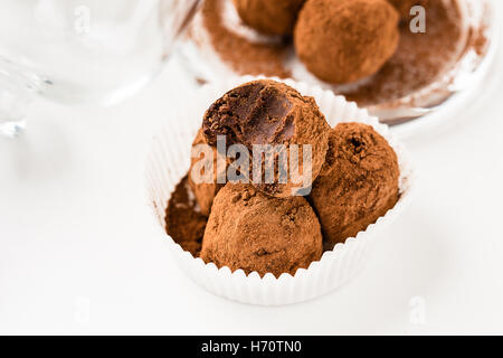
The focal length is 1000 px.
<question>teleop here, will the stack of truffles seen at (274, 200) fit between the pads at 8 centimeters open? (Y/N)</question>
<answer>Y</answer>
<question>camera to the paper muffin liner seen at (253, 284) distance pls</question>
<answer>I'd estimate 25.5 centimeters.</answer>
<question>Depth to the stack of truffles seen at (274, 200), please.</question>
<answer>Roughly 25.0 centimeters from the viewpoint.</answer>
